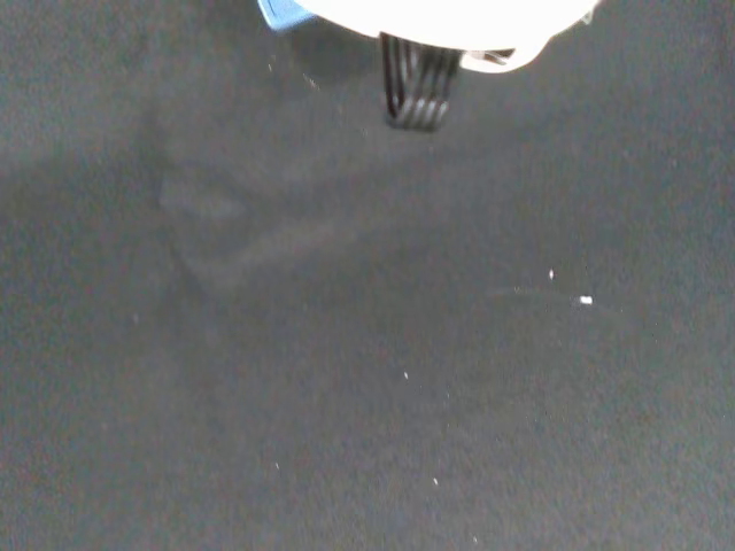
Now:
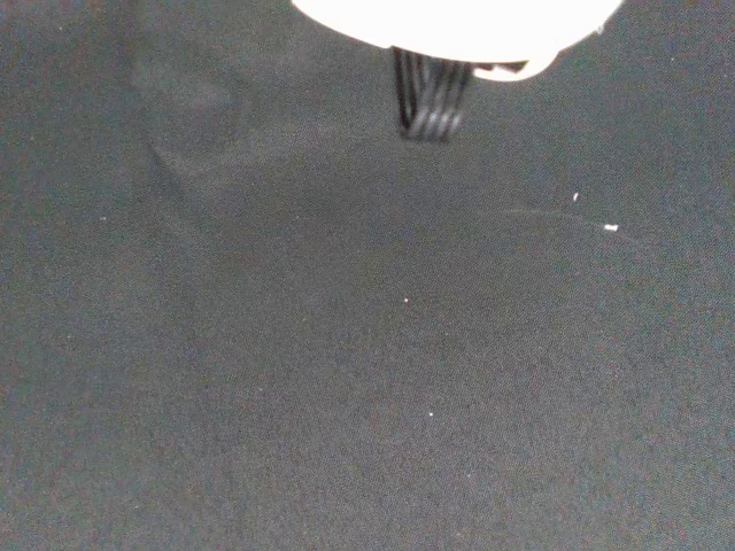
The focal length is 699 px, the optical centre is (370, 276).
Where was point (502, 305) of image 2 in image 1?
[493, 376]
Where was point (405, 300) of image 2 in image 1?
[406, 376]
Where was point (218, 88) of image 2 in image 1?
[233, 201]
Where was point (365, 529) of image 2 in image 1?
out of view
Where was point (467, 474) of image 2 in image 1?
[474, 539]
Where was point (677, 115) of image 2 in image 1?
[632, 199]
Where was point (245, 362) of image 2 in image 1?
[263, 441]
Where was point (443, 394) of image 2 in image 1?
[446, 462]
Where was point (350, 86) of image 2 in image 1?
[346, 192]
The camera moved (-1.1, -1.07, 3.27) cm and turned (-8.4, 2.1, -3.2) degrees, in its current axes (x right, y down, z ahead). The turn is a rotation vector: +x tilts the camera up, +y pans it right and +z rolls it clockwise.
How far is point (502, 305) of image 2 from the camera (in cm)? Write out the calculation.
In image 1: (493, 376)
Lens distortion: small
Corrected for the turn = (493, 376) rotated by (8.4, -2.1, 3.2) degrees = (463, 278)
Shift in x = 463 - 502 = -39 px
Pixels from centre = 463 - 370 = 93 px
Depth = (focal length * move right - pixels from centre * move ahead) / shift = (699 * (-1.1) - 93 * 3.27) / (-39) = (-768.9 - 304.11) / (-39) = -1073.01 / (-39) = 27.5 cm
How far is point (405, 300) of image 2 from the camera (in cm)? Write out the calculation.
In image 1: (406, 376)
Lens distortion: small
Corrected for the turn = (406, 376) rotated by (8.4, -2.1, 3.2) degrees = (377, 274)
Shift in x = 377 - 405 = -28 px
Pixels from centre = 377 - 370 = 7 px
Depth = (focal length * move right - pixels from centre * move ahead) / shift = (699 * (-1.1) - 7 * 3.27) / (-28) = (-768.9 - 22.89) / (-28) = -791.79 / (-28) = 28.3 cm
